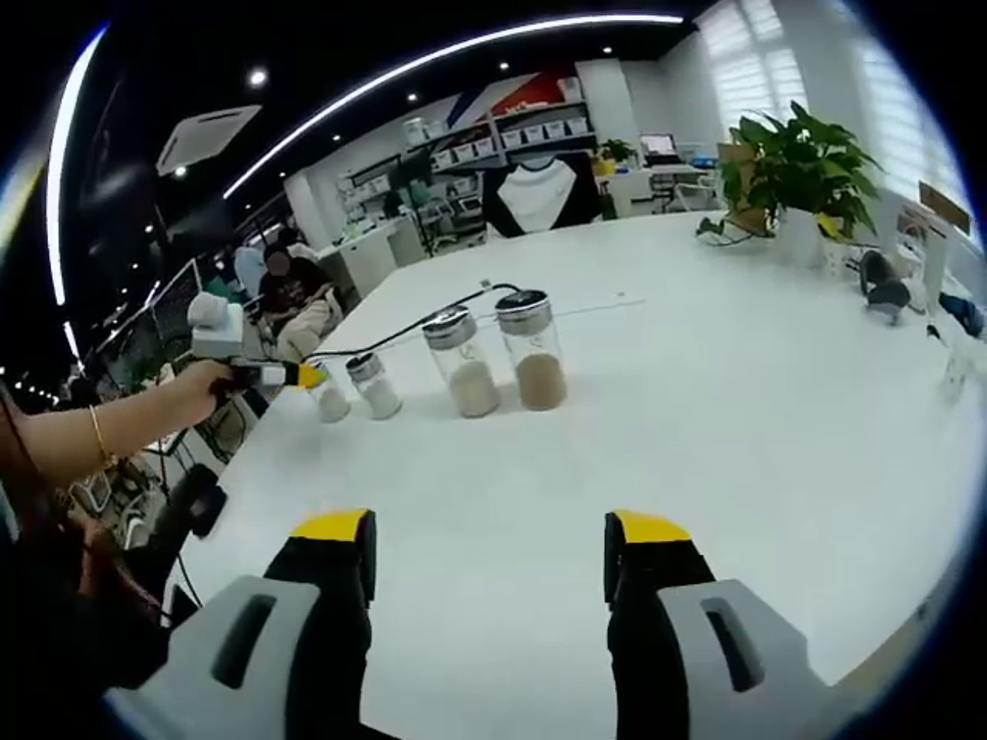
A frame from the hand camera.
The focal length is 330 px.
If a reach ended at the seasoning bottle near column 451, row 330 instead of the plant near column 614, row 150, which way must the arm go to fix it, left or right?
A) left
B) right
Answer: B
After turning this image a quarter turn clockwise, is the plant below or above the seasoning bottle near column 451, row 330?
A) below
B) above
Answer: A
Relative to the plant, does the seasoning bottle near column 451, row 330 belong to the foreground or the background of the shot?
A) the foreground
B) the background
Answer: A
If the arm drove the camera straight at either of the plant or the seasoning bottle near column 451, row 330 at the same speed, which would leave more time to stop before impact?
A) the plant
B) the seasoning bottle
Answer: A
